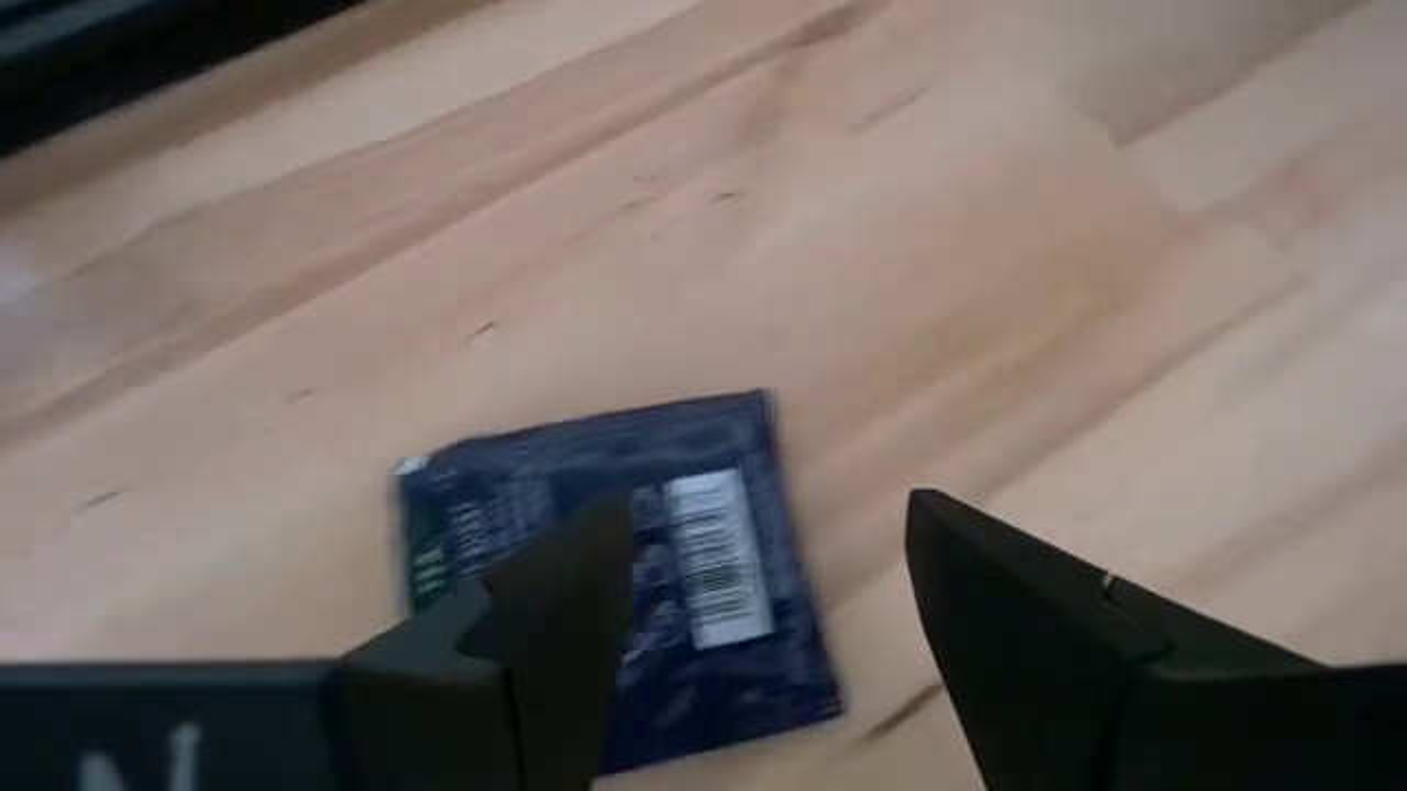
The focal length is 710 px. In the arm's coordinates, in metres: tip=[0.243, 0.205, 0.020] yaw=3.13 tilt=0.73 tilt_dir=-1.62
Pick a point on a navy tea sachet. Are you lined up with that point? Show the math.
Navy tea sachet: at (656, 594)
Going straight down, the gripper lands at: (760, 552)
Offset right in the picture ~ -0.019 m
Offset up in the picture ~ -0.008 m
Picture right, in the arm's axes = (cos(yaw), sin(yaw)) = (cos(3.13), sin(3.13)) = (-1.000, 0.012)
Picture up, in the arm's axes = (-sin(yaw), cos(yaw)) = (-0.012, -1.000)
Move = offset right * picture right + offset up * picture up = -0.019 * (-1.000, 0.012) + (-0.008) * (-0.012, -1.000) = (0.019, 0.008) m
Target = tip + move = (0.243, 0.205) + (0.019, 0.008) = (0.262, 0.213) m
Length of the move = sqrt(0.019**2 + 0.008**2) = 0.021 m
Lined up (within 0.02 m)? 0.021 >= 0.02, so no
